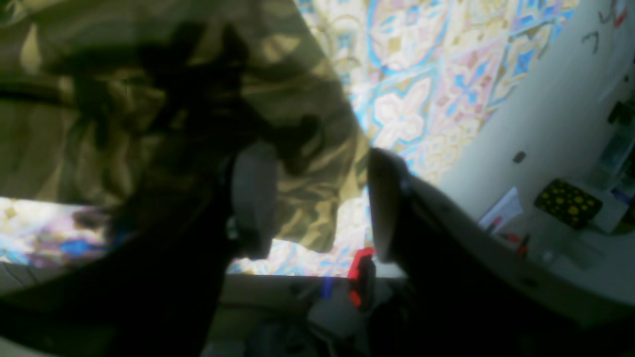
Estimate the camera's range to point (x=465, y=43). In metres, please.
0.26 m.
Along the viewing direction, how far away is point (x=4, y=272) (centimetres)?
18 cm or so.
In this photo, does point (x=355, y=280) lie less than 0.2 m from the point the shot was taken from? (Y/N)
N
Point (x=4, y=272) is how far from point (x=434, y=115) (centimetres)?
About 38 cm apart.
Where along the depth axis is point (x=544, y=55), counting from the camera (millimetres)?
Maybe 337 mm.
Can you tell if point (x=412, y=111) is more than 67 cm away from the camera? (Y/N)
N
